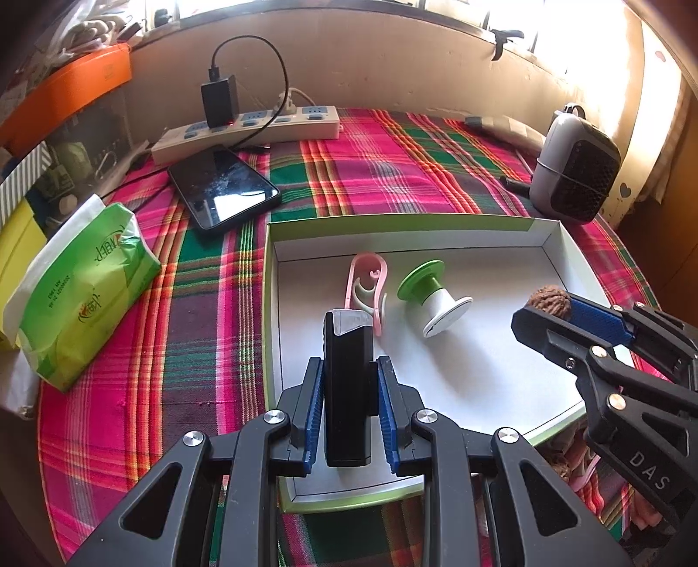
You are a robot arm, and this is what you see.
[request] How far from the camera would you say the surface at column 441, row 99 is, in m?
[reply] It's 0.40 m away.
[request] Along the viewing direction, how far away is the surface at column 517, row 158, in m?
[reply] 0.34 m from the camera.
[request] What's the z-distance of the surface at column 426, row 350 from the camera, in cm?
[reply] I'd estimate 15 cm.
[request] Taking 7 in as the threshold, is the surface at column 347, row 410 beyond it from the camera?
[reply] no
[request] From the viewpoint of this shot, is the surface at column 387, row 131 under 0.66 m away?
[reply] yes
